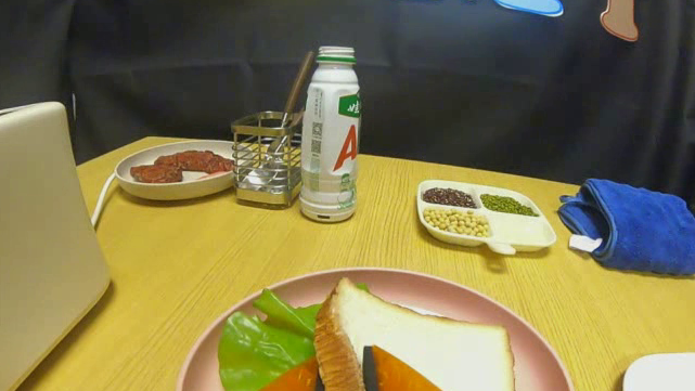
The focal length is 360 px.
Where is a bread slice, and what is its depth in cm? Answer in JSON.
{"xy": [457, 352], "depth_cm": 15.4}
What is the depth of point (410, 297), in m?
0.244
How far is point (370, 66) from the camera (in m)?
0.658
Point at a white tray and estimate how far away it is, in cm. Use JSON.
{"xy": [519, 233], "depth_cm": 35.8}
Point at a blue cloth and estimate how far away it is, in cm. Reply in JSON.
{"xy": [640, 219], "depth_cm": 31.0}
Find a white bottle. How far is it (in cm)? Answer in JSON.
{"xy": [332, 98], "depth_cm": 32.5}
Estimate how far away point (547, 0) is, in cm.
53.3
